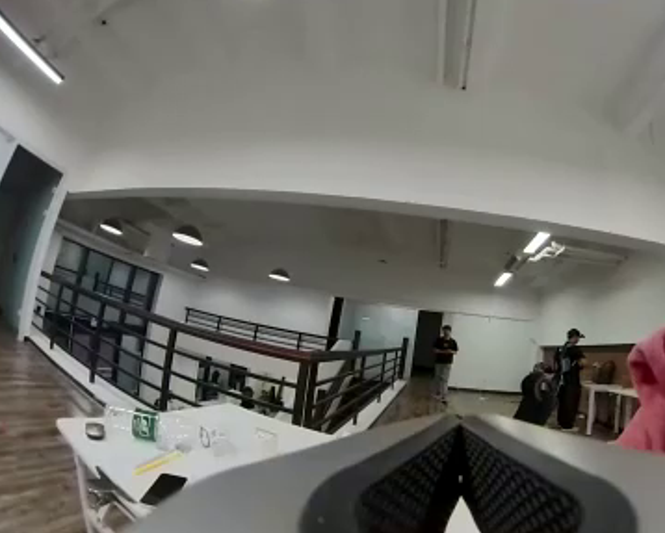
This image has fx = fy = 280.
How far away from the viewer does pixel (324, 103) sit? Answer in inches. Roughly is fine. 96 inches
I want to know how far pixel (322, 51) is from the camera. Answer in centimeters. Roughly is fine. 241 centimeters
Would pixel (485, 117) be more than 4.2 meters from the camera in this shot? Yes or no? no
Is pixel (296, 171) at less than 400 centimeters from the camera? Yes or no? yes
